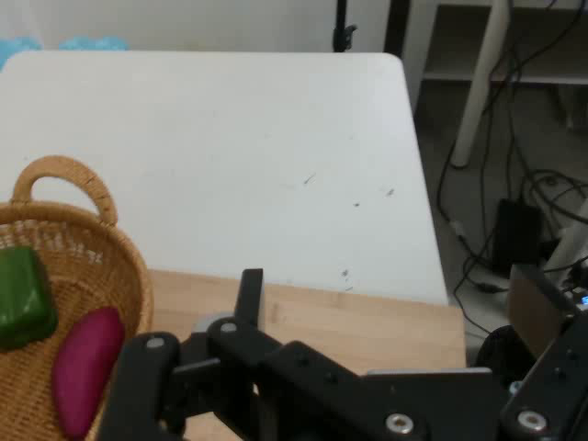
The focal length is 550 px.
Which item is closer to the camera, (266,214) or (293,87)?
(266,214)

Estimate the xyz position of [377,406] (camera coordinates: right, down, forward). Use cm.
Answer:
(1.4, 3.3, 9.8)

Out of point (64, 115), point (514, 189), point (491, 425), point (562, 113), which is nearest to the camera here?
point (491, 425)

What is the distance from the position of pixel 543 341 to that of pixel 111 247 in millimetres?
459

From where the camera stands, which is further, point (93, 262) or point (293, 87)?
point (293, 87)

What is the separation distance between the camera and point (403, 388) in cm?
11.5

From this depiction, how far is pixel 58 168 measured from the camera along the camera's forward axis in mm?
528

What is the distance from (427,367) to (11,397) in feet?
1.213

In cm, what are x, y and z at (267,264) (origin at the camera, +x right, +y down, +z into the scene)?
(-2.9, 4.7, 59.0)

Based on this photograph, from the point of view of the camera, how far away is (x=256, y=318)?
145 millimetres

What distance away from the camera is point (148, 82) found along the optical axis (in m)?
0.787

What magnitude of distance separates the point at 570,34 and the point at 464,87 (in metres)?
0.399

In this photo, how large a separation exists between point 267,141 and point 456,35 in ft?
5.206

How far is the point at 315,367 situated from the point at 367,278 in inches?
18.69

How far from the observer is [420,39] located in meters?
1.698

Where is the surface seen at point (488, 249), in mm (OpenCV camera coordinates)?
(557, 86, 1609)

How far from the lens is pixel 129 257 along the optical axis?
51.4 cm

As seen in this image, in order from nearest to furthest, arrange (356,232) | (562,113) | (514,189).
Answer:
(356,232)
(514,189)
(562,113)

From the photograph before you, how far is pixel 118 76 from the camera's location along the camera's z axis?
0.794 meters

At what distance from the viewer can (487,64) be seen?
1.551 m

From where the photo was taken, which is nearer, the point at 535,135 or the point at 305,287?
the point at 305,287

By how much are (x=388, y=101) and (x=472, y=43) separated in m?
1.431

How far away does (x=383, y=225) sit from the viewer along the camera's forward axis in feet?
2.060
